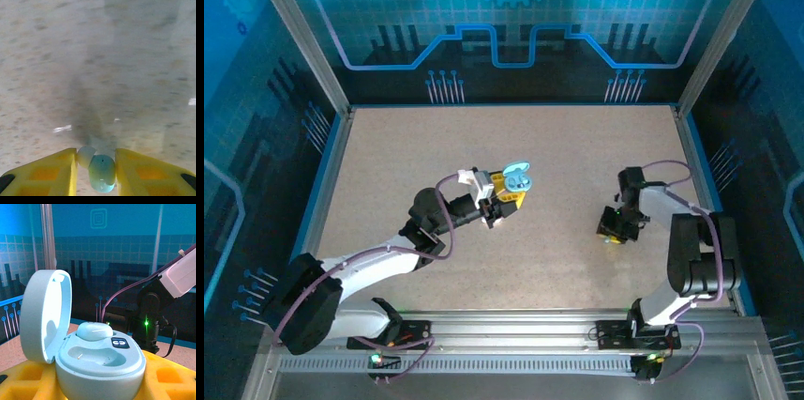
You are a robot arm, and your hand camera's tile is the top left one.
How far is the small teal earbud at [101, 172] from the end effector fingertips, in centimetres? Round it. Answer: 1 centimetre
